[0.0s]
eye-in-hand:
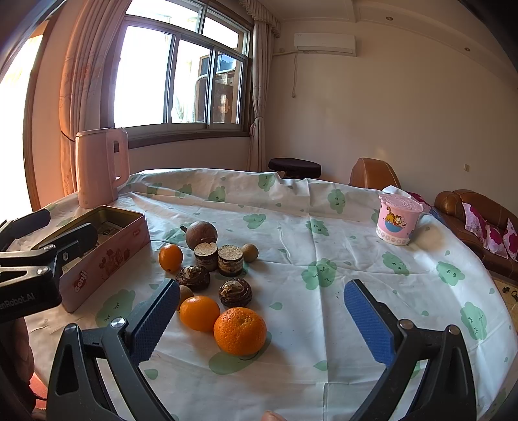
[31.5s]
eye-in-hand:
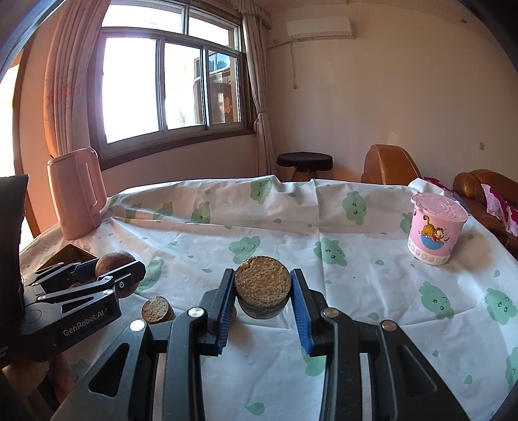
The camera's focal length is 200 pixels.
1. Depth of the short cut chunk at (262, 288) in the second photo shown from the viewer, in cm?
10.4 cm
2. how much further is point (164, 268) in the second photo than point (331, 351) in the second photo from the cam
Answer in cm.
19.2 cm
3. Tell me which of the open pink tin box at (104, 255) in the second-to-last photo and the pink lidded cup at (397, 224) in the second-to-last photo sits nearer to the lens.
the open pink tin box
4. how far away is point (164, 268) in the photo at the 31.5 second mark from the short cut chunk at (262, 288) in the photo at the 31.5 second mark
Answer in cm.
20.4 cm
